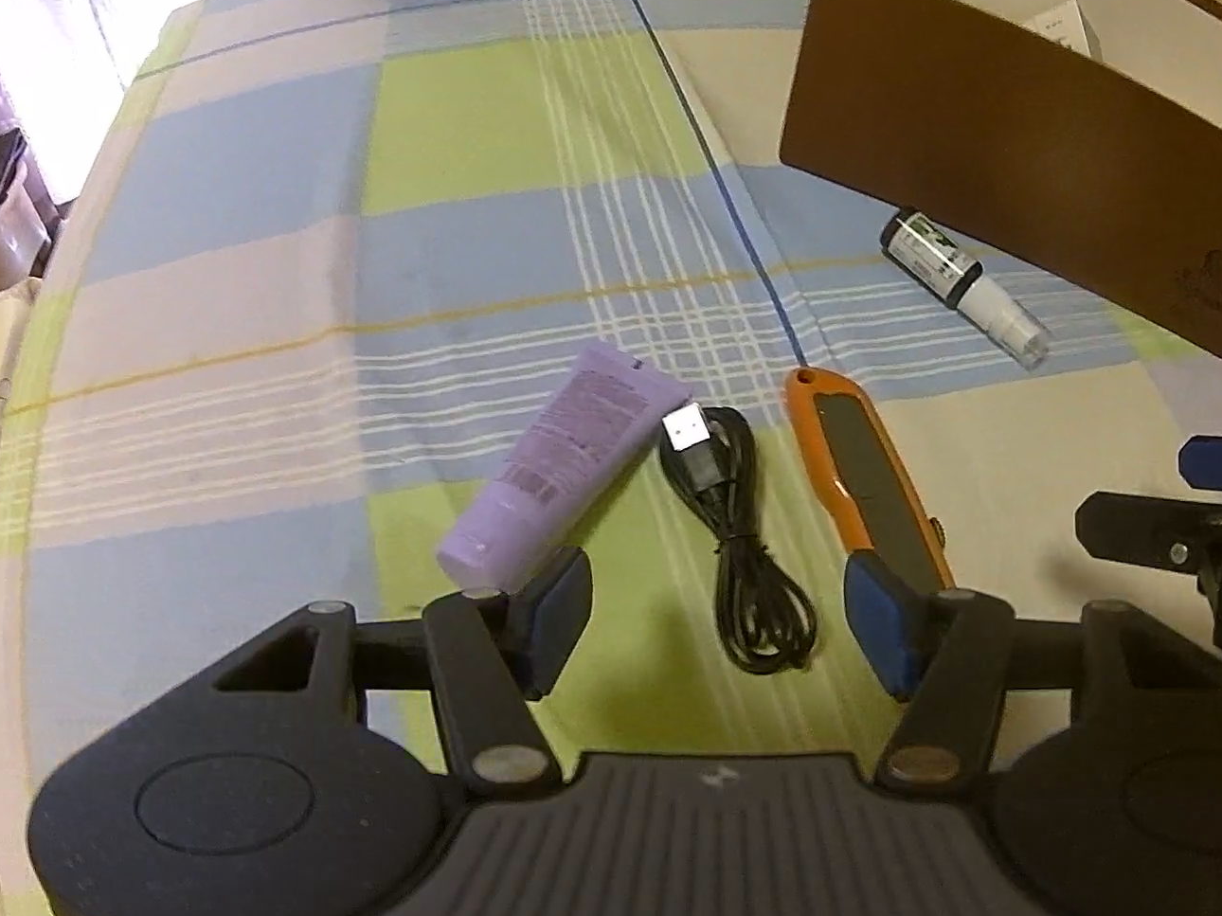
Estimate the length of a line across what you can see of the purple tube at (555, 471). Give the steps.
Actual size ≈ 3.2 cm
Opposite edges: (517, 440), (592, 502)
Size in pixels = √((592 - 517)² + (502 - 440)²) = 97 px
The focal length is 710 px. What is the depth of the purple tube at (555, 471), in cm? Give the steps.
Depth = focal length × actual size / size in pixels = 710 × 3.2 / 97 = 23.4 cm
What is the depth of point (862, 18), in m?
0.268
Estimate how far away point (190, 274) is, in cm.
26.9
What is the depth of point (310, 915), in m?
0.036
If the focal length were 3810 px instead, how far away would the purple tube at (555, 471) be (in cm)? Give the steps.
Depth = focal length × actual size / size in pixels = 3810 × 3.2 / 97 = 125.7 cm
